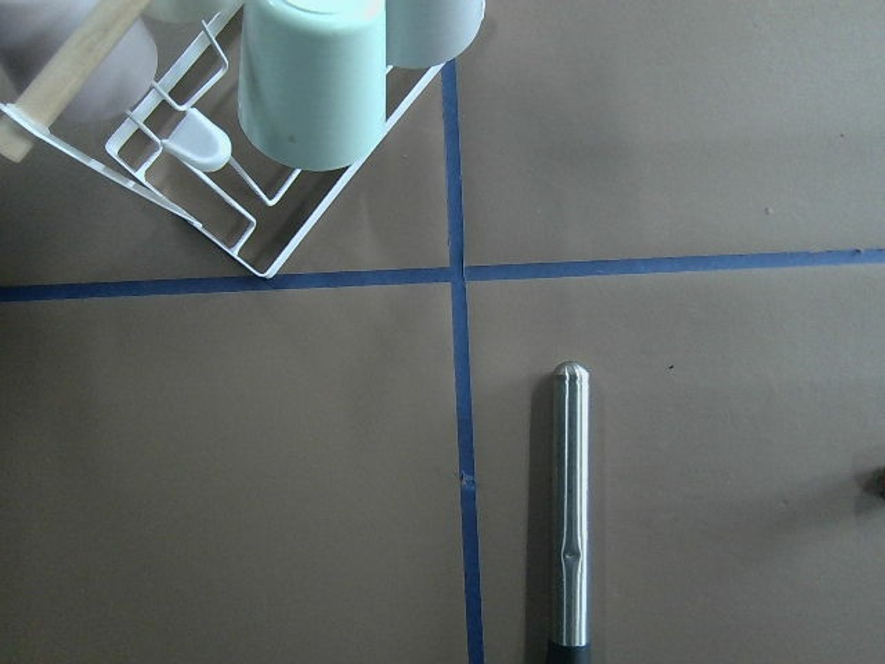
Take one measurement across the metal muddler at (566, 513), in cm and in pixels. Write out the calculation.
Actual size ≈ 2.3 cm
Edges: (552, 513), (589, 513)
Size in the image = 589 - 552 = 37 px
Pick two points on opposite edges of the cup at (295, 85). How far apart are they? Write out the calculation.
Actual size ≈ 6.8 cm
Edges: (239, 85), (385, 85)
Size in the image = 385 - 239 = 146 px
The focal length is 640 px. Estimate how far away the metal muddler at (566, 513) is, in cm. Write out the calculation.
Distance = focal length × actual size / size in the image = 640 × 2.3 / 37 = 39.8 cm
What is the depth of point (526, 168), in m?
0.420
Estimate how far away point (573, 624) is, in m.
0.396
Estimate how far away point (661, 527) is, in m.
0.416
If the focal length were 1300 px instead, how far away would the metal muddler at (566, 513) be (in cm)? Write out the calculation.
Distance = focal length × actual size / size in the image = 1300 × 2.3 / 37 = 80.8 cm
